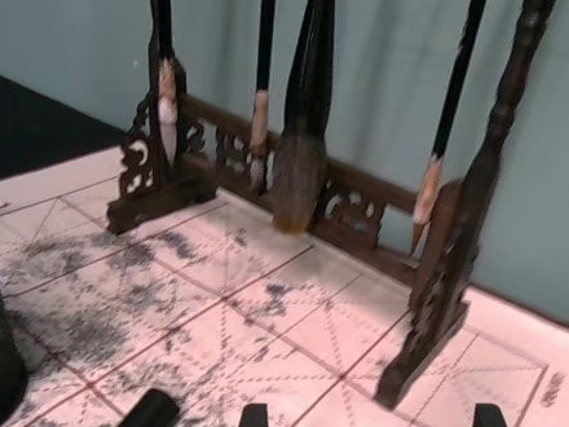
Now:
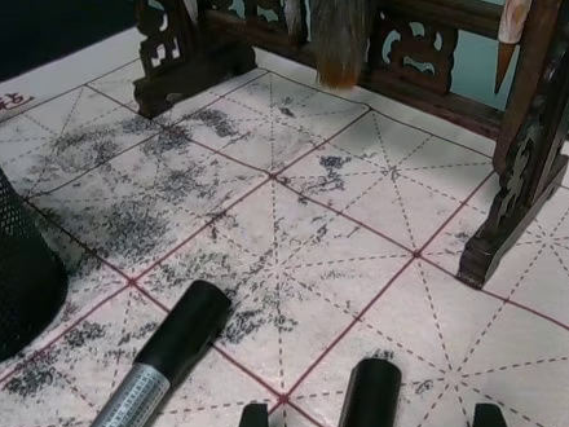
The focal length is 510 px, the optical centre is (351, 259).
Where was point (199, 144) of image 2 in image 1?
[160, 263]
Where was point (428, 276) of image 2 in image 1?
[350, 396]
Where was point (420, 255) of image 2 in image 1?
[345, 378]
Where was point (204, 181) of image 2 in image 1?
[163, 298]
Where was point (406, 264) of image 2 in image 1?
[333, 385]
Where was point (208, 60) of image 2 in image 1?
[176, 190]
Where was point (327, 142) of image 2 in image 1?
[273, 273]
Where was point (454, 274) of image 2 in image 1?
[372, 397]
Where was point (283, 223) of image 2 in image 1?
[231, 341]
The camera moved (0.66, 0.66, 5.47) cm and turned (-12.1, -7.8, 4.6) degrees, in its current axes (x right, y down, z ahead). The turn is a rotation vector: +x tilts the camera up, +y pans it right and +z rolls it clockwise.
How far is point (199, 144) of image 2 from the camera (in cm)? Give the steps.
Same point in image 1: (160, 263)
Lens distortion: small
Corrected for the turn = (160, 263) rotated by (12.1, 7.8, -4.6) degrees = (230, 168)
Parallax in x = 230 - 199 = 31 px
Pixels from centre = 230 - 351 = -121 px
Depth = (focal length · move right - pixels from centre · move ahead) / parallax = (510 · 0.66 - (-121) · 5.47) / 31 = (336.6 - (-661.87)) / 31 = 998.47 / 31 = 32.2 cm
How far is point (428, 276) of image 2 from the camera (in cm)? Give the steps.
Same point in image 1: (350, 396)
Lens distortion: small
Corrected for the turn = (350, 396) rotated by (12.1, 7.8, -4.6) degrees = (425, 283)
Parallax in y = 283 - 276 = 7 px, too small to triangulate
Depth by eye ≈ 25.0 cm
